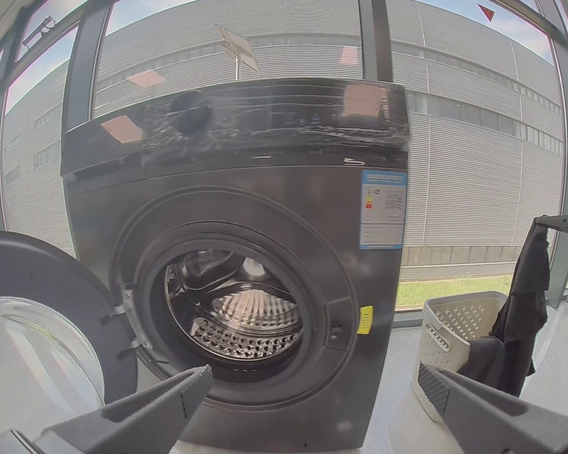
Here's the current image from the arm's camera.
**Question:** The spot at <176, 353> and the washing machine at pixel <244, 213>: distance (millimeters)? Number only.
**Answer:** 332

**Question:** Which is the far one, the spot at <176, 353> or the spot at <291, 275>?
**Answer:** spot at <176, 353>

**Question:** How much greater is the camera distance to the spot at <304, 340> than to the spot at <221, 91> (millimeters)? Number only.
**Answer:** 65

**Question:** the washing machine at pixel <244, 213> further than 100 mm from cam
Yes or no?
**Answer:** Yes.

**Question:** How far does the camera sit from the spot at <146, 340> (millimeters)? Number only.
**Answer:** 378

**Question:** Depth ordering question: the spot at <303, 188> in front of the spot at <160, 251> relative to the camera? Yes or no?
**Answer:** Yes.

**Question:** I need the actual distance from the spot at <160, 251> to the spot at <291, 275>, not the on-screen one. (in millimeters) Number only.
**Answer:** 217

